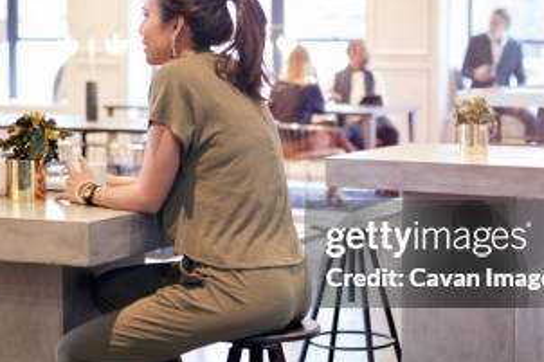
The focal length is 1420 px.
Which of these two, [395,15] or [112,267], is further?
[395,15]

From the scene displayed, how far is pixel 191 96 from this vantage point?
3170 millimetres

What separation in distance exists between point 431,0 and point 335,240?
7.73m

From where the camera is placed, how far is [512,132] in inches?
471

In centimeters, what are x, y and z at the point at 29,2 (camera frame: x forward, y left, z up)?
(1595, 275, 202)

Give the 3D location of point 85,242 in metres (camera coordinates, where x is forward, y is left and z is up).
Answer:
(3.00, 0.40, -0.13)

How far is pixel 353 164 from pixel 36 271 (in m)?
1.53

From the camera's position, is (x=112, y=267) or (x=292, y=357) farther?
(x=292, y=357)

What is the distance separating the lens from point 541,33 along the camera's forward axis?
47.5 ft

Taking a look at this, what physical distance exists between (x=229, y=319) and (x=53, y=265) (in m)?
0.43

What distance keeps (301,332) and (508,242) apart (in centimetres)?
155

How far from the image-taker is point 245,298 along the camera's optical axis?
313cm

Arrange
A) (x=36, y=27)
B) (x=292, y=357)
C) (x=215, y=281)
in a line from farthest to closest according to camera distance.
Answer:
1. (x=36, y=27)
2. (x=292, y=357)
3. (x=215, y=281)

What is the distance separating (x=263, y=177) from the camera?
3.20m

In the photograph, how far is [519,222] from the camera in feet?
15.3

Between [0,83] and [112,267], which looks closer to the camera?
[112,267]

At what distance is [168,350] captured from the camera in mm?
3152

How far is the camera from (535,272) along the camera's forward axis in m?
4.69

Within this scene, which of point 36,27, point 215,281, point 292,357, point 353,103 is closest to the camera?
point 215,281

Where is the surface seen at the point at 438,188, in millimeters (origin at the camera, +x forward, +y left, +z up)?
(4419, -514, -22)

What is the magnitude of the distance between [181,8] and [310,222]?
6.14m

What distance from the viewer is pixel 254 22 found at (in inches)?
127

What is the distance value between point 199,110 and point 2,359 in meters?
0.75
